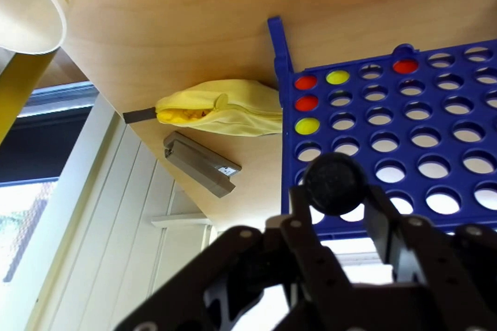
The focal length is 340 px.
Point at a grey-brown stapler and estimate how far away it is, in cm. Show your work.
Location: (204, 163)
Endpoints: (163, 145), (234, 184)
Apparent span = √((234 − 163)² + (184 − 145)²) = 81 px
Real span ≈ 13.4 cm
Distance from the camera = focal length × real span / apparent span = 340 × 13.4 / 81 = 56.2 cm
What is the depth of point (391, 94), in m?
0.329
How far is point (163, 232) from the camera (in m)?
0.932
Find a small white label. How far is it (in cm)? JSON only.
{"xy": [228, 171], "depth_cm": 61.1}
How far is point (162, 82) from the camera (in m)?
0.467
